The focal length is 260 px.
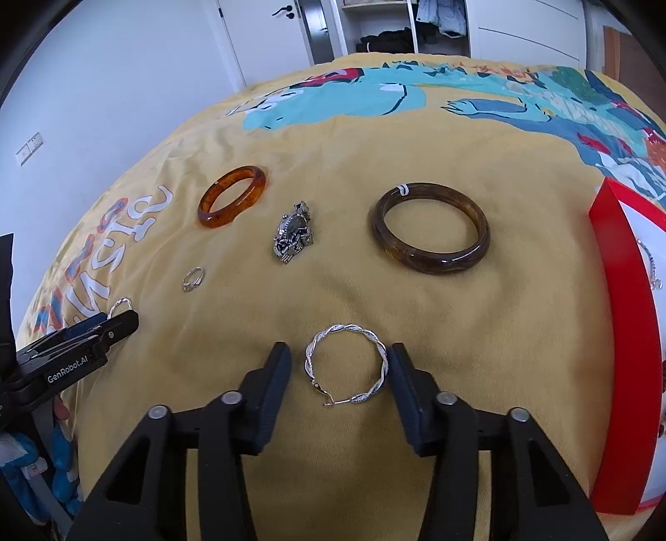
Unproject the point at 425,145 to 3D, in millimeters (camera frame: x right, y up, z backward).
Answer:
(78, 125, -199)

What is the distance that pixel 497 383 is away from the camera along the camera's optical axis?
0.089m

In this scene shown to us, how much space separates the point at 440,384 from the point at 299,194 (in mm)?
161

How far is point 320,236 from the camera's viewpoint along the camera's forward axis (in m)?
0.160

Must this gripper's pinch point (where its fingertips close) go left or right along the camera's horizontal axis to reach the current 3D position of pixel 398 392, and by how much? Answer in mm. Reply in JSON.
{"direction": "right", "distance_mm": 21}

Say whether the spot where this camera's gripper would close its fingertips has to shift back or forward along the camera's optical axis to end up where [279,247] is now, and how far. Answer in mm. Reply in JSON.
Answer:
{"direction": "forward", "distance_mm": 29}

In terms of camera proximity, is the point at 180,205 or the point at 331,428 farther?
the point at 180,205

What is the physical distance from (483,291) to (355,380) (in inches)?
3.06

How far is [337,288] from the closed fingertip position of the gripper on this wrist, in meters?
0.035

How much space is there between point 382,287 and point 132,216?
0.327 meters

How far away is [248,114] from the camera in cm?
39.7

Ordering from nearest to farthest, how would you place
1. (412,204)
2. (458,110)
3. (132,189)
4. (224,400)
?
(224,400)
(412,204)
(458,110)
(132,189)

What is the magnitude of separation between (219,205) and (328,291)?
0.152 metres

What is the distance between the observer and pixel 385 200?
16.0 cm

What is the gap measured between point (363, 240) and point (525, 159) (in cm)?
17.9

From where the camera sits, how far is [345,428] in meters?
0.093

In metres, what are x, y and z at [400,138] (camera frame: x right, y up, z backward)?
(0.059, 0.139, -0.212)

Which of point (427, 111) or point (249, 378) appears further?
point (427, 111)

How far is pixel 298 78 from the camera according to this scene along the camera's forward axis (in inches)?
24.86

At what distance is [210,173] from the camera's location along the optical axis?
0.262 meters

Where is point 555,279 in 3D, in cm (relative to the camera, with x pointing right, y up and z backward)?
(12.1, 0.2, -10.5)

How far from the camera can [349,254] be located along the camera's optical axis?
14.7 centimetres

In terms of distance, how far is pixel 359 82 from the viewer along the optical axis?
0.407 m

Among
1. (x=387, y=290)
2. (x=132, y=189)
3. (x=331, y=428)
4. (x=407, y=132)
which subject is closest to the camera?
(x=331, y=428)

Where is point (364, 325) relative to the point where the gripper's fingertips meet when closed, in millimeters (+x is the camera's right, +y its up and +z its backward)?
(11, 17, 9)

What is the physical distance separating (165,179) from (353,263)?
1.067 ft
